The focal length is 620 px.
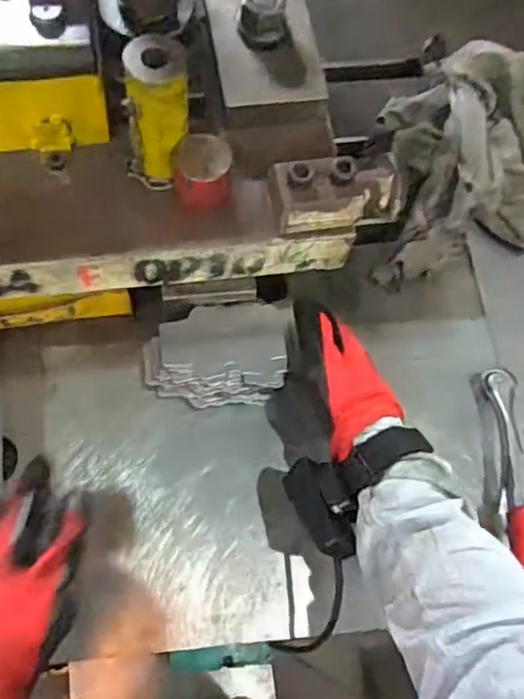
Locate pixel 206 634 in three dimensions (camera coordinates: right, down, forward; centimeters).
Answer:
(-4.4, 22.2, 47.4)

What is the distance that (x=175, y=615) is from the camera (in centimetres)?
47.8

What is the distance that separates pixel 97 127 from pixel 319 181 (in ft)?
0.552

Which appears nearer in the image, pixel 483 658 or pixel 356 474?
pixel 483 658

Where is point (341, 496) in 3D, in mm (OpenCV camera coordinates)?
(53, 99, 417)

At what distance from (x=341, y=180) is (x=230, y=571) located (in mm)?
310

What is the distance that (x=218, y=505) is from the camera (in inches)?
20.12

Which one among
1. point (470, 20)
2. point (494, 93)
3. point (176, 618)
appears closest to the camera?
point (176, 618)

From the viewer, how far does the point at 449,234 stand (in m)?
0.629

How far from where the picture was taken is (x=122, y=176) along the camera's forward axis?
46.9 centimetres

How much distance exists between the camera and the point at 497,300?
0.612 metres

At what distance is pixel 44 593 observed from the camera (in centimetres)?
34.1

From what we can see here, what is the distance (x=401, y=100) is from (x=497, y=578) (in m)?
0.493

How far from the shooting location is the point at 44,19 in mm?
407

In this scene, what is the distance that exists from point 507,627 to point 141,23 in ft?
1.505

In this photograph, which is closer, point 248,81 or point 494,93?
point 248,81

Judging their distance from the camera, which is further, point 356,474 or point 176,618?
point 176,618

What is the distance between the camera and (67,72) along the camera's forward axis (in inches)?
16.63

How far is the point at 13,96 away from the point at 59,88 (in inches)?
1.26

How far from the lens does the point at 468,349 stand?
0.589 meters

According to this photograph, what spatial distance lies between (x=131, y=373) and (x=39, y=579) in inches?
9.12

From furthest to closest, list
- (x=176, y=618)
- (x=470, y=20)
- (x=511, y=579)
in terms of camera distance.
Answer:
(x=470, y=20) > (x=176, y=618) > (x=511, y=579)

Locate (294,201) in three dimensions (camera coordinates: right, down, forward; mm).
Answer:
(22, -102, 440)
